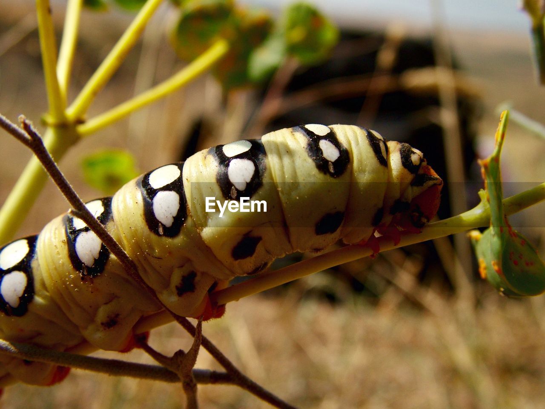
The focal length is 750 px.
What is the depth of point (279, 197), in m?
0.102
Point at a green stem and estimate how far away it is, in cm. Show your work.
Pixel: (157, 89)
Opposite edges: (79, 135), (229, 46)
Size in the image = sqrt((229 - 79)^2 + (135 - 46)^2) = 174 px
True size: about 3.0 cm
Depth = focal length * true size / size in the image = 750 * 3.0 / 174 = 12.9 cm
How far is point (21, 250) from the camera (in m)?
0.111
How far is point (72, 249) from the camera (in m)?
0.107
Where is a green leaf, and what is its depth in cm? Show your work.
Pixel: (242, 47)
Opposite edges: (226, 88), (257, 11)
Size in the image = sqrt((257 - 226)^2 + (88 - 11)^2) = 83 px
True size: about 1.9 cm
Depth = focal length * true size / size in the image = 750 * 1.9 / 83 = 17.2 cm
